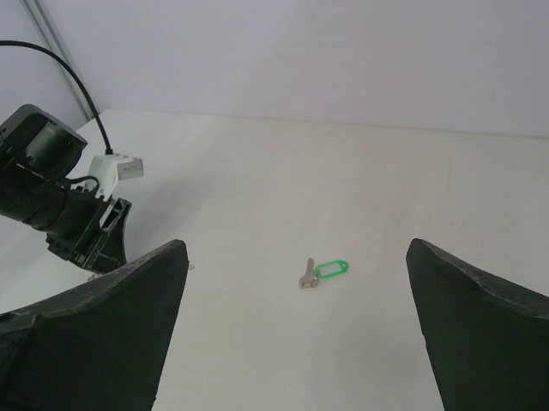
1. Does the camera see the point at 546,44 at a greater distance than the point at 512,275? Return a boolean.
True
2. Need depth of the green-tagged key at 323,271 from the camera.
About 50.1 centimetres
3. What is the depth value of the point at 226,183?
About 68.7 centimetres
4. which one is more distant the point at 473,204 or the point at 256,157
The point at 256,157
